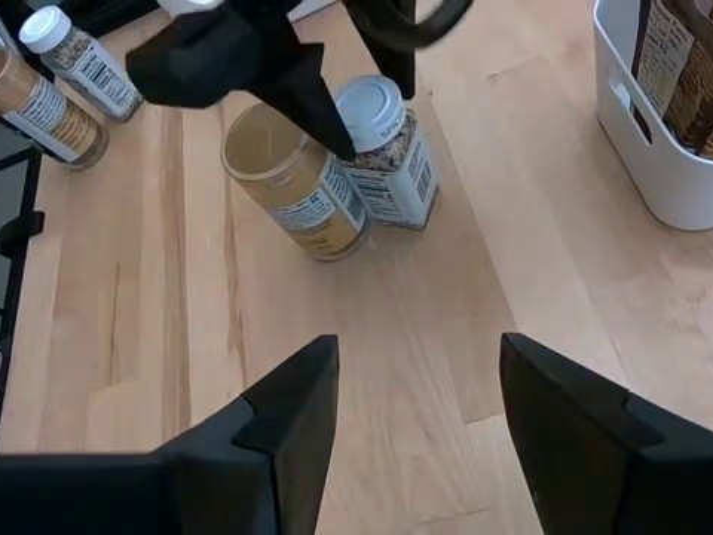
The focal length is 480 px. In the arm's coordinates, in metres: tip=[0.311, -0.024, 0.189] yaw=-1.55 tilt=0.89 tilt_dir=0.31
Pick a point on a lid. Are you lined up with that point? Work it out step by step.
Lid: at (373, 110)
Going straight down, the gripper lands at: (507, 449)
Offset right in the picture ≈ -0.040 m
Offset up in the picture ≈ 0.163 m
Picture right, in the arm's axes = (cos(yaw), sin(yaw)) = (cos(-1.55), sin(-1.55)) = (0.021, -1.000)
Picture up, in the arm's axes = (-sin(yaw), cos(yaw)) = (1.000, 0.021)
Move = offset right × picture right + offset up × picture up = -0.040 × (0.021, -1.000) + 0.163 × (1.000, 0.021) = (0.162, 0.043) m
Goal = tip + move = (0.311, -0.024) + (0.162, 0.043) = (0.473, 0.019) m
Distance to move = √(0.162² + 0.043²) = 0.168 m
Lined up (within 0.02 m)? 0.168 ≥ 0.02, so no
